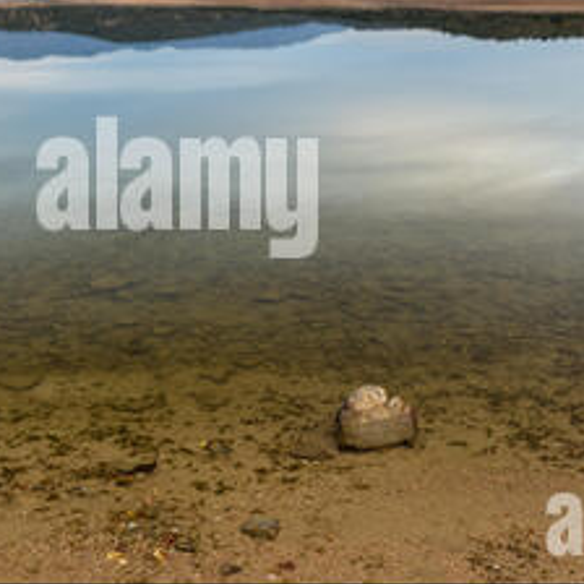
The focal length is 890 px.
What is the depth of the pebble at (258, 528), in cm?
575.8
